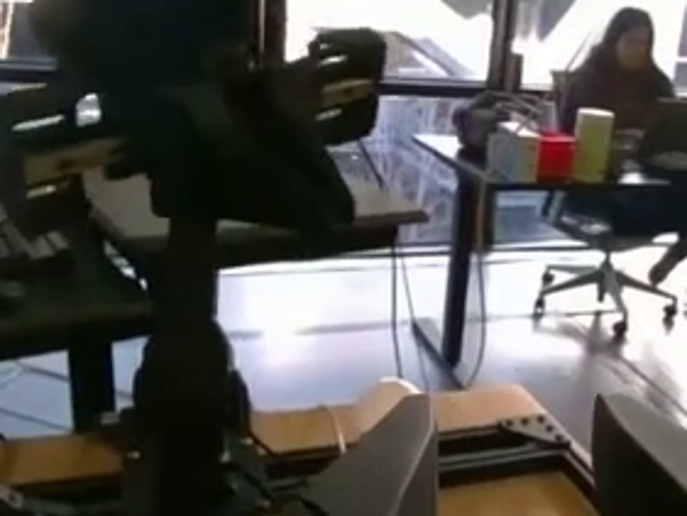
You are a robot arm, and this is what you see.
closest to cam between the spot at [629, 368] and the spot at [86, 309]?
The spot at [86, 309].

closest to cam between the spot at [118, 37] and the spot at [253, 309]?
The spot at [118, 37].

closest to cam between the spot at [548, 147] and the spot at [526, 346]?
The spot at [548, 147].

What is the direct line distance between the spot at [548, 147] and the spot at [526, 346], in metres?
1.01 m.

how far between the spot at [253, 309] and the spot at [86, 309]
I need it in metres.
2.27 m.

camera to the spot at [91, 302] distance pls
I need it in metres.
1.03 m.

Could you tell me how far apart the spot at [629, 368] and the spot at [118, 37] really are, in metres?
2.89 m.

